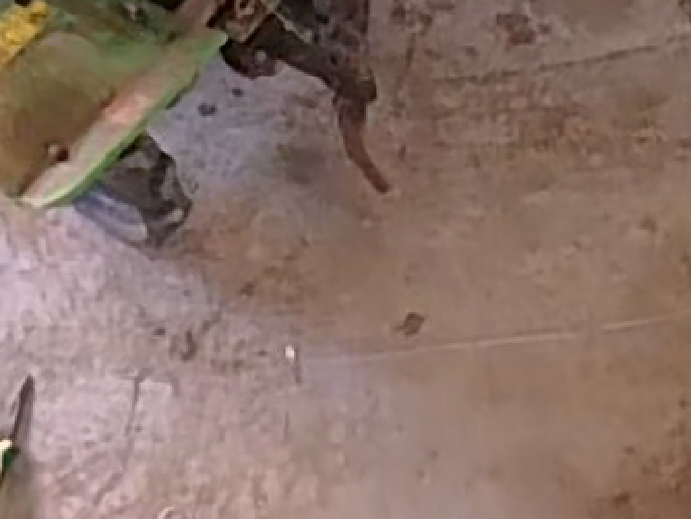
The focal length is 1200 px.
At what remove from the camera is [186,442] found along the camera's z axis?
59.58 inches

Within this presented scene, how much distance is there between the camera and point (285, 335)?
1577mm

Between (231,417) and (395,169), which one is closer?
(231,417)

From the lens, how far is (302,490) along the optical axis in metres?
1.48

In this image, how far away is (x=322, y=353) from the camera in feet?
5.13

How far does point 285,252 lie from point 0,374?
0.40m

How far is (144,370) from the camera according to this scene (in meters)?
1.56

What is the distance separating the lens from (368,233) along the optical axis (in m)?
1.65

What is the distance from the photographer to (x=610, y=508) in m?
1.47

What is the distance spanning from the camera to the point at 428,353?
1.57 m

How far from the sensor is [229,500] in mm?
1477

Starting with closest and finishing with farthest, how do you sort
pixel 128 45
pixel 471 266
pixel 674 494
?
pixel 128 45, pixel 674 494, pixel 471 266

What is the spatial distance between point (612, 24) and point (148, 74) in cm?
83.3

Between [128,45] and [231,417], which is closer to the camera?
[128,45]

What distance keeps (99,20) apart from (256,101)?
480mm

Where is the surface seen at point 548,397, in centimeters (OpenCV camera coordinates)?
(26.3, 17.8, 154.6)

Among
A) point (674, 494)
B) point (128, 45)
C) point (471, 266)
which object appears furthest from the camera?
point (471, 266)

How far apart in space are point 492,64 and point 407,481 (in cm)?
65.8

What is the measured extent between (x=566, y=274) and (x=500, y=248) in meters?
0.10

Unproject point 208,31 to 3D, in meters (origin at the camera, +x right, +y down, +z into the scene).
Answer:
(-0.154, -0.257, 1.355)

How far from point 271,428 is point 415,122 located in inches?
19.78

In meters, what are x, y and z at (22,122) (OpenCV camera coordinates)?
(-0.340, -0.144, 1.278)

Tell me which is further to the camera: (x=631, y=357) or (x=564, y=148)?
(x=564, y=148)
